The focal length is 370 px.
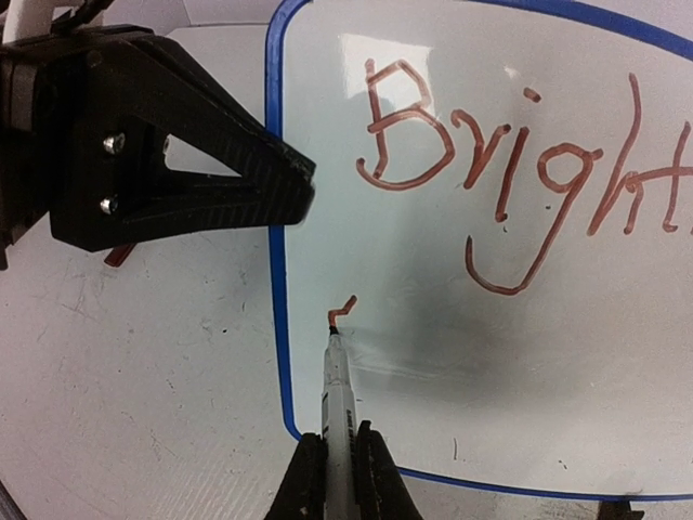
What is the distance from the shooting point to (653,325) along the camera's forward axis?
99 millimetres

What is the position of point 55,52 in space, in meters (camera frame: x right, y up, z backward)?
(-0.074, 0.055, -0.068)

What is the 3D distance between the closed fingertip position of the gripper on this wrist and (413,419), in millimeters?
69

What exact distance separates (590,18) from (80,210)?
160 mm

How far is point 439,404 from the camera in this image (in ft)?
0.47

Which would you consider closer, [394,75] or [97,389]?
[394,75]

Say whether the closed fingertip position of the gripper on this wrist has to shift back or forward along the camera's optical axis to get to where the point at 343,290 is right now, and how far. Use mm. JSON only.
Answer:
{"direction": "forward", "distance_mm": 38}

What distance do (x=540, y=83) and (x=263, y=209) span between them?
0.298 feet

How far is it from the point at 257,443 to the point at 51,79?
0.22m

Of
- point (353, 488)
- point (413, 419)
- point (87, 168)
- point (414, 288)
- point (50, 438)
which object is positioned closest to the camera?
point (353, 488)

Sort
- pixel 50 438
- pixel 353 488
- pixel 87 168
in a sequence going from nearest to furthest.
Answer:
pixel 353 488 < pixel 87 168 < pixel 50 438

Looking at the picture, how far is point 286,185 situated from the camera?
0.11 m

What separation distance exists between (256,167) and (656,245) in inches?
5.07

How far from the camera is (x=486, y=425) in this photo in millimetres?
142

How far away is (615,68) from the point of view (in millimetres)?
72

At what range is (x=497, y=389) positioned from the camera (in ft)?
0.43

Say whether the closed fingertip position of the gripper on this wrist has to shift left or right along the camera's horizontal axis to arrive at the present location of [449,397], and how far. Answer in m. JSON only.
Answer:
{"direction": "right", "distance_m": 0.043}

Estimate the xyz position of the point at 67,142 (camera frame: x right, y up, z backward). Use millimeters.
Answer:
(-80, 35, -86)

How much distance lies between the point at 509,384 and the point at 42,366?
1.173 ft

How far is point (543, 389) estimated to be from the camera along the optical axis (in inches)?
4.94

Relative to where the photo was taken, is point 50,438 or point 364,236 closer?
point 364,236

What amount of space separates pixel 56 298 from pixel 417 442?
0.34 m

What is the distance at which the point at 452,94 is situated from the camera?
0.09m

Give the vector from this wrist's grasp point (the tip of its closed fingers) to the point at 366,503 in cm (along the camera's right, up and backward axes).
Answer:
(0.3, 0.4, 3.2)

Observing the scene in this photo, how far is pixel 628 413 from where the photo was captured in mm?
117

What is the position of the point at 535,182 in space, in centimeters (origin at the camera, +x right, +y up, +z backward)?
(5.6, 2.2, -9.5)

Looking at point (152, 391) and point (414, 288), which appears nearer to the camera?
point (414, 288)
